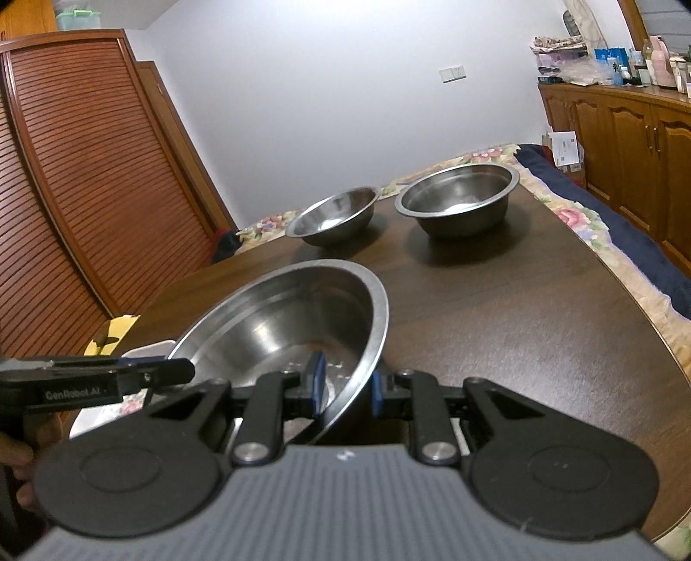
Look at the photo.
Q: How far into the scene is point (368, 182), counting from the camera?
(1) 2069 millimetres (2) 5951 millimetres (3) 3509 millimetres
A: (1)
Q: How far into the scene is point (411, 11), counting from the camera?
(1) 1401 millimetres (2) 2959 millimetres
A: (1)
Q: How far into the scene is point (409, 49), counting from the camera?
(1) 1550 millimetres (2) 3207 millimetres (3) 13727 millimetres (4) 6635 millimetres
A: (1)
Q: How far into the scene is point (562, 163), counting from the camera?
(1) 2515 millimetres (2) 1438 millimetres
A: (2)
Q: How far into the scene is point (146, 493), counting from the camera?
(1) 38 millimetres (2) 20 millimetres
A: (1)
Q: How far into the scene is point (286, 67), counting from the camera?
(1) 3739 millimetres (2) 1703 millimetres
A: (2)
